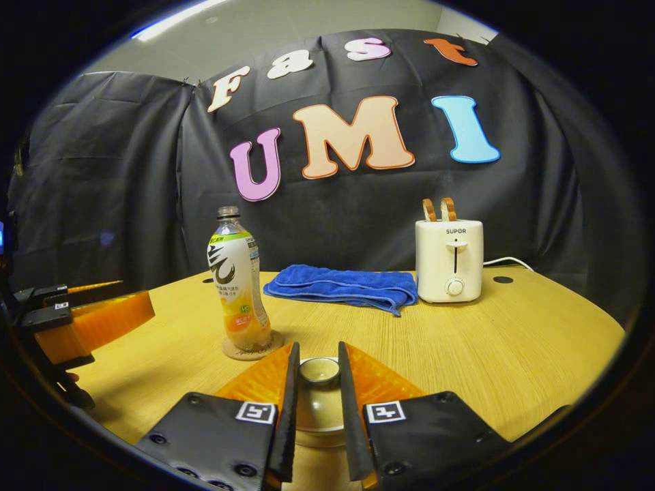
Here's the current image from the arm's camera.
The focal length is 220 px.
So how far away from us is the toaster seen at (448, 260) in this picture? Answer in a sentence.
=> The toaster seen at (448, 260) lies at roughly 33.7 cm from the camera.
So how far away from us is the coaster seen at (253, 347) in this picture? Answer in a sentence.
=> The coaster seen at (253, 347) lies at roughly 24.2 cm from the camera.
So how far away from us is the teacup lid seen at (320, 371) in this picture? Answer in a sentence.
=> The teacup lid seen at (320, 371) lies at roughly 11.3 cm from the camera.
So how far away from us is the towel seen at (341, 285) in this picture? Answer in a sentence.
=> The towel seen at (341, 285) lies at roughly 45.3 cm from the camera.
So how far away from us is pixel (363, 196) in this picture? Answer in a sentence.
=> Pixel (363, 196) lies at roughly 69.0 cm from the camera.
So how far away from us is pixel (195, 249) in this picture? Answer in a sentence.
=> Pixel (195, 249) lies at roughly 97.6 cm from the camera.
